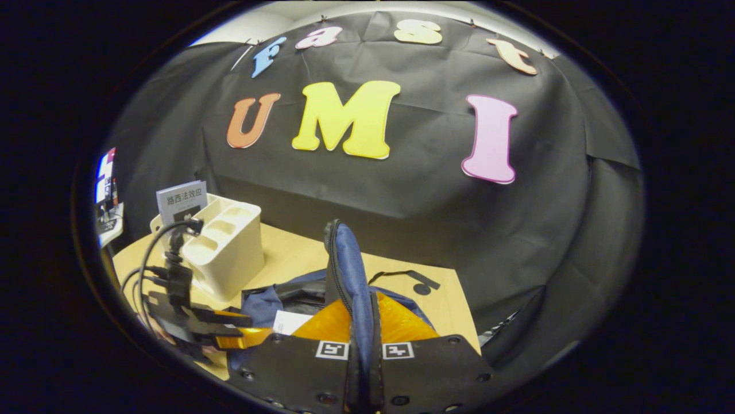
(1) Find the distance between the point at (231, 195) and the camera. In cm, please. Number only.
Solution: 73.1
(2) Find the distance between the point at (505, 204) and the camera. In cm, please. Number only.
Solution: 42.2
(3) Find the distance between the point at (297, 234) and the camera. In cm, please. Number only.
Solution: 68.1
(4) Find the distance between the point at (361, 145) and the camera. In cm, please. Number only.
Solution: 51.6
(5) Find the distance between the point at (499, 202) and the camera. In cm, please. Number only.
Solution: 42.7
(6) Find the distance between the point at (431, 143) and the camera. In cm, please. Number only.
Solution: 44.7
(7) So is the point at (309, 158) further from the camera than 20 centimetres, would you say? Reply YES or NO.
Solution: YES
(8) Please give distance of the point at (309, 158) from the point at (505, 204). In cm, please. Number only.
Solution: 62.7
